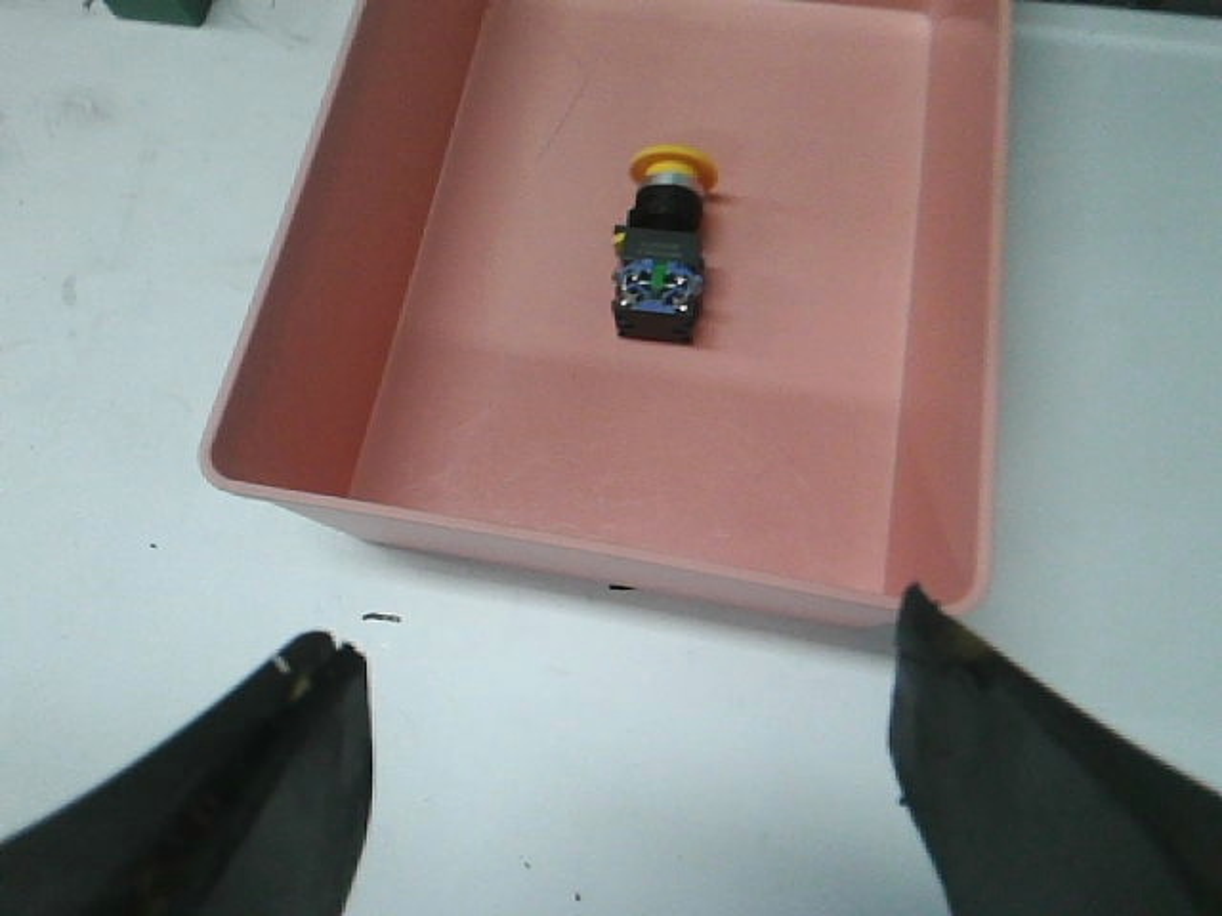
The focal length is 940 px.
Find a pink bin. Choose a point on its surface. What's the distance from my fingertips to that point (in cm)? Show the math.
Where the fingertips would meet: at (629, 693), depth ≈ 11.7 cm
Pink bin: at (434, 390), depth ≈ 39.8 cm
Forward = object depth - fingertip depth = 39.8 - 11.7 = 28.1 cm
Right of the fingertips ≈ -7.5 cm
Down from the fingertips ≈ -5.1 cm
Distance = sqrt(forward^2 + right^2 + down^2) = sqrt(28.1^2 + (-7.5)^2 + (-5.1)^2) = 29.5 cm
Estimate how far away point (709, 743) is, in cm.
34.9
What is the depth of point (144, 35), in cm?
48.0
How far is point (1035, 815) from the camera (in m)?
0.080
